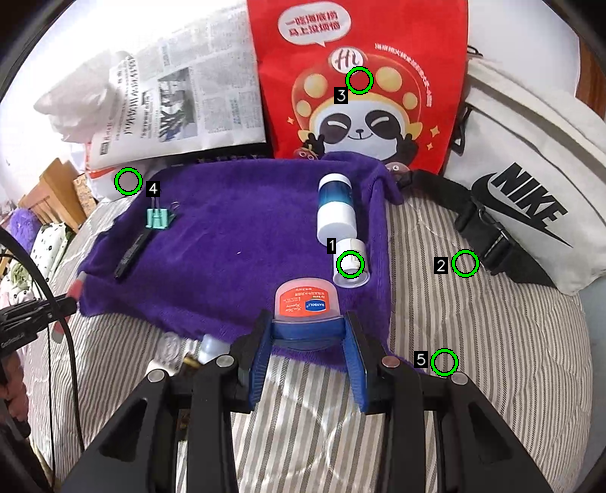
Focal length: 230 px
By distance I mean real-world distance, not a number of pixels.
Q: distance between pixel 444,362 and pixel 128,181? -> Around 51.8 cm.
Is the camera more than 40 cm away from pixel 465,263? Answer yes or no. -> no
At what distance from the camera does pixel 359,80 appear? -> Somewhere near 18.8 cm.
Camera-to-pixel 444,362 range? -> I'd say 15.0 cm.
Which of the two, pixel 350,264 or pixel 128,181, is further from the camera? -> Pixel 128,181 is further.
